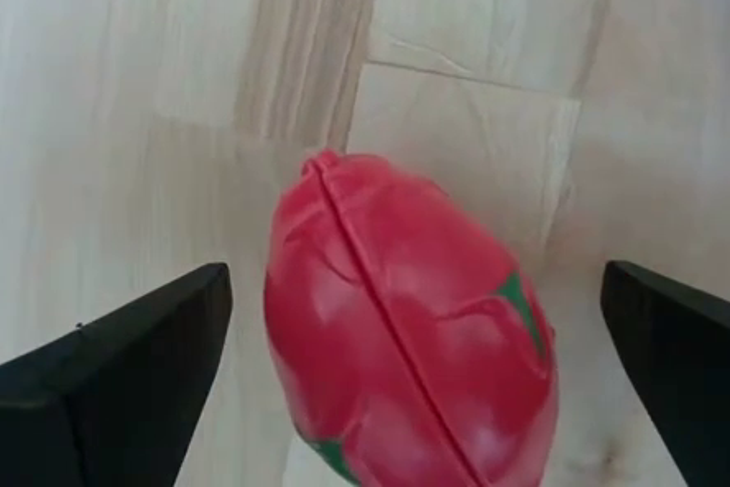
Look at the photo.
Would you say the red toy tomato is less than 6 centimetres from the gripper's fingertips? Write 1 for yes and 0 for no.

1

